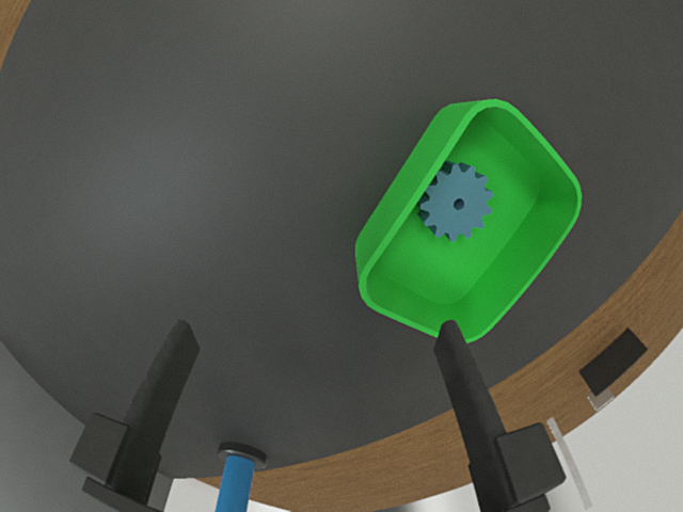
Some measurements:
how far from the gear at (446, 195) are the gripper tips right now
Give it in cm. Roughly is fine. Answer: Roughly 12 cm
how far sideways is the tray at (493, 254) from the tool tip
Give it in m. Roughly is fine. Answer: 0.14 m to the right
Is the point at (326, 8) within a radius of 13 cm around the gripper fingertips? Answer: No
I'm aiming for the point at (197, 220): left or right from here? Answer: Left
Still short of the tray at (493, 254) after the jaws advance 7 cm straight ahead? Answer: Yes
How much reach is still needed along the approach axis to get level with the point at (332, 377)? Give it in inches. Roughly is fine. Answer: Roughly 4 in
